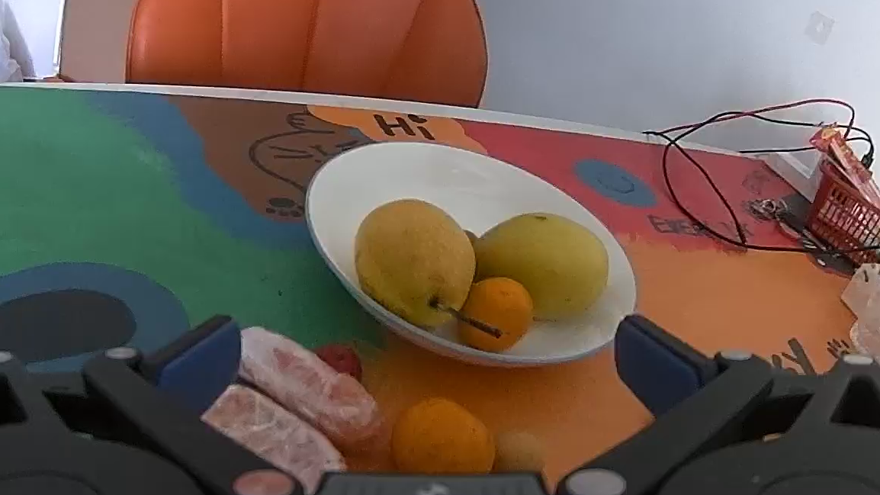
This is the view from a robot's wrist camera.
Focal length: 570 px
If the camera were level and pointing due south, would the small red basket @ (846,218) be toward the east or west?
west
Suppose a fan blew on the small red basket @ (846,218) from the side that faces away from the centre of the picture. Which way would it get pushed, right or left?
left
